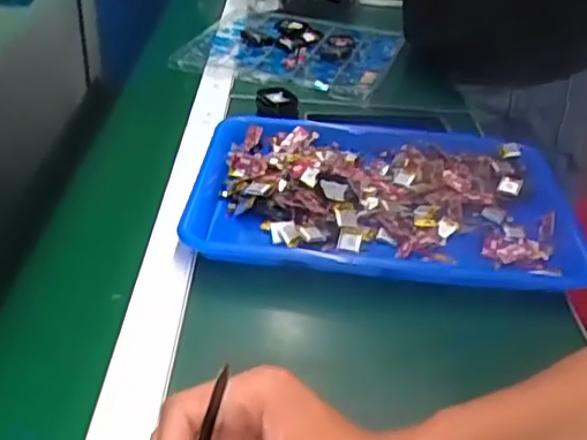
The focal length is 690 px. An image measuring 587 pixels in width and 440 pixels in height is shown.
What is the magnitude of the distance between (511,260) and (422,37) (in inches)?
17.87

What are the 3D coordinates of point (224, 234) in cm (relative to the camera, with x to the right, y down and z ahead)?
(-5.9, 1.2, 58.7)

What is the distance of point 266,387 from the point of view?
0.330 meters

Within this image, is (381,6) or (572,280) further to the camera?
(381,6)

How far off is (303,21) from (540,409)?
78.6 cm

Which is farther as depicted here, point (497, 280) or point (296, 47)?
point (296, 47)

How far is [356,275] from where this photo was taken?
1.823ft

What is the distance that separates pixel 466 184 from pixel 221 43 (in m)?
0.503

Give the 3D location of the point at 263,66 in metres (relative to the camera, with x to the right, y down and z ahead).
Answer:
(-0.041, -0.209, 0.938)

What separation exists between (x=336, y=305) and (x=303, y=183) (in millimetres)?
130

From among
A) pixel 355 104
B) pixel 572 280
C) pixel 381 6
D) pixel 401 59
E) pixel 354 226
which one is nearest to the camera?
pixel 572 280

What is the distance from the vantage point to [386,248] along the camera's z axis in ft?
1.926

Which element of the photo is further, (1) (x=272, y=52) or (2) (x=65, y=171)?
(2) (x=65, y=171)

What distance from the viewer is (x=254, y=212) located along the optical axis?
0.611m

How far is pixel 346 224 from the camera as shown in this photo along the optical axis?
59.2 centimetres

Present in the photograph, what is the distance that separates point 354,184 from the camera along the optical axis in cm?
63.5

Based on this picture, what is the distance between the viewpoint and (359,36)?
104.8cm

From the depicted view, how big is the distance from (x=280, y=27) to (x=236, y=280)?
1.951 ft

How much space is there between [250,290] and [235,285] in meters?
0.014

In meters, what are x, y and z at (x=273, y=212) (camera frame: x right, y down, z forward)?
(-0.017, -0.007, 0.605)

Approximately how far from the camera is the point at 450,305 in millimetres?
585

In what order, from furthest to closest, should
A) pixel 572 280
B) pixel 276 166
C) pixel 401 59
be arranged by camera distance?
pixel 401 59 → pixel 276 166 → pixel 572 280

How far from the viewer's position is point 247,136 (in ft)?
2.335
